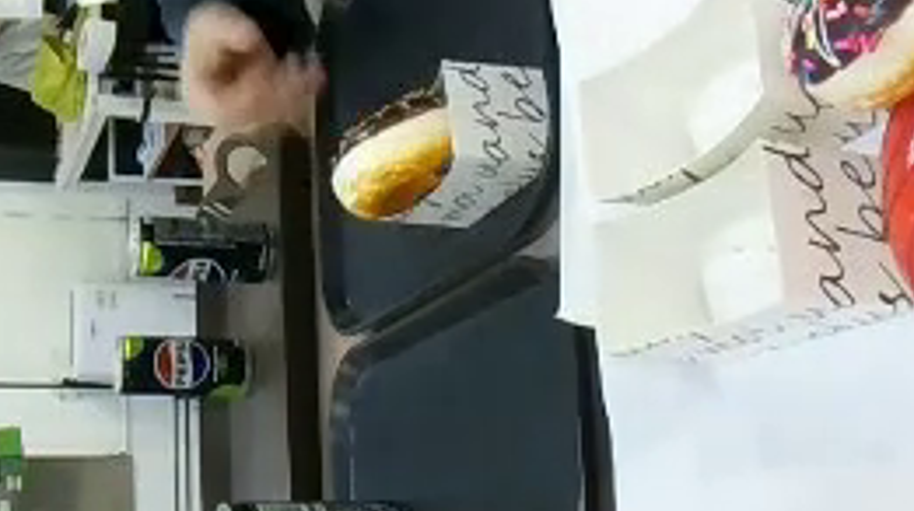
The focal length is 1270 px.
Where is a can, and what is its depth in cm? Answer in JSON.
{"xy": [187, 250], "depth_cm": 101.7}
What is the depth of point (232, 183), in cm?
116.0
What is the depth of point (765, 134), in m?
0.38
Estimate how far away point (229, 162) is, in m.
1.18
